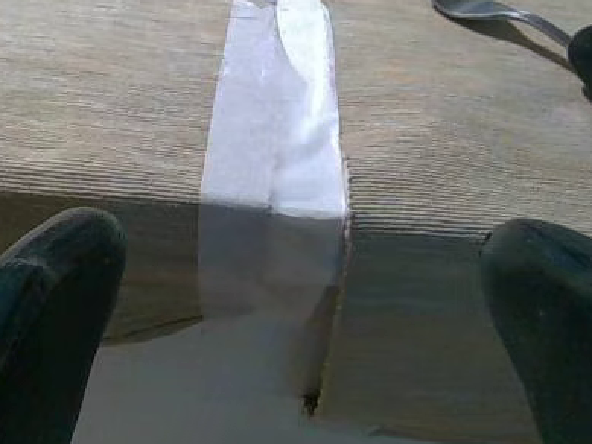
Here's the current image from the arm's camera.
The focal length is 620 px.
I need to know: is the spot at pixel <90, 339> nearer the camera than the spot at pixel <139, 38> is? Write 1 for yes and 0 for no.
1
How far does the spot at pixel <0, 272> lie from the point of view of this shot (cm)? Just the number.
7.1
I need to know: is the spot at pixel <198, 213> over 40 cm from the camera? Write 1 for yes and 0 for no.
0
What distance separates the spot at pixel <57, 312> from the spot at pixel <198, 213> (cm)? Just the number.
11.6
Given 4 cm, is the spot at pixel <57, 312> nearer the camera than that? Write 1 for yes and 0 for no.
0
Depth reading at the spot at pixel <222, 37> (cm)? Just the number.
24.7
